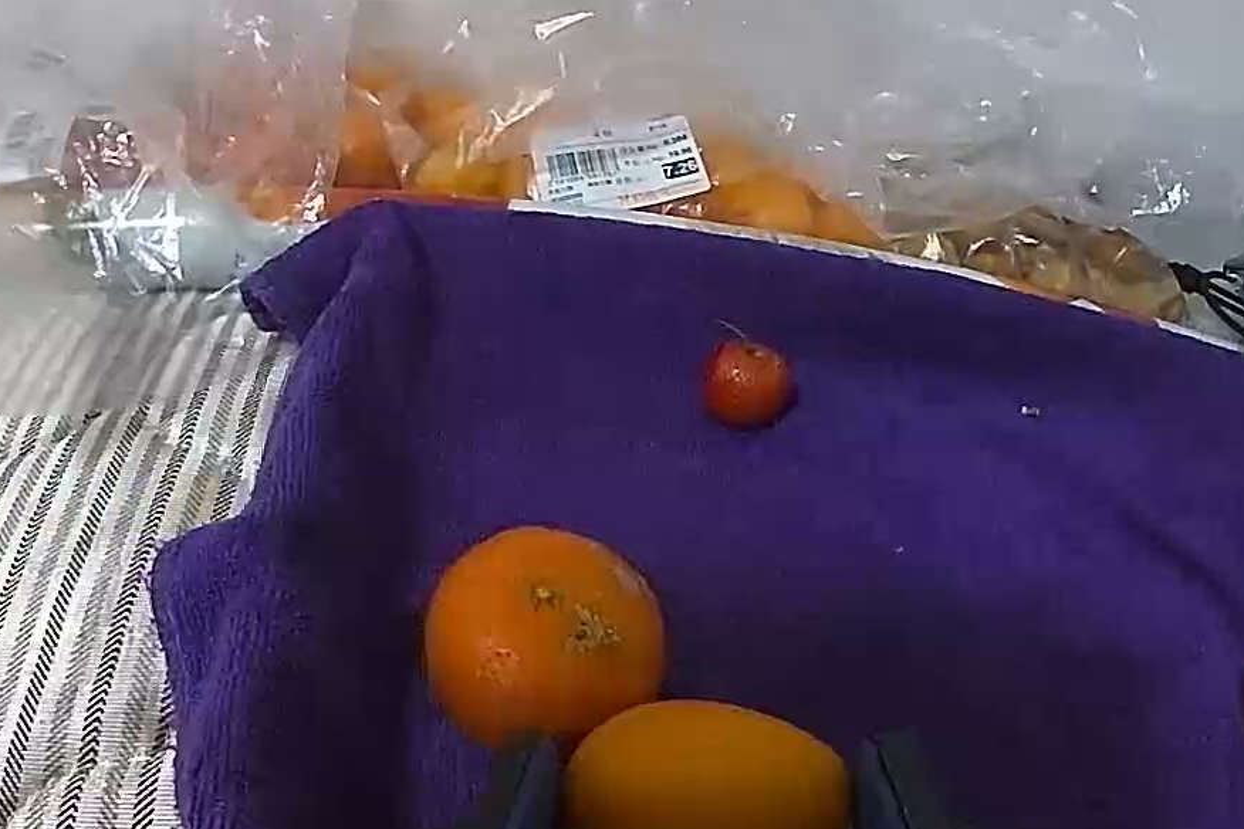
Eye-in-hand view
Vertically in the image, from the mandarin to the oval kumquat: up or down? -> Down.
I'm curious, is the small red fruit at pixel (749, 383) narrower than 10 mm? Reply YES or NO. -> NO.
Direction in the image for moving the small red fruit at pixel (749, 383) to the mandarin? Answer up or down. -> Down.
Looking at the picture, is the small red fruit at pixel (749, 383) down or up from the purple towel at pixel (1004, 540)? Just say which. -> Up.
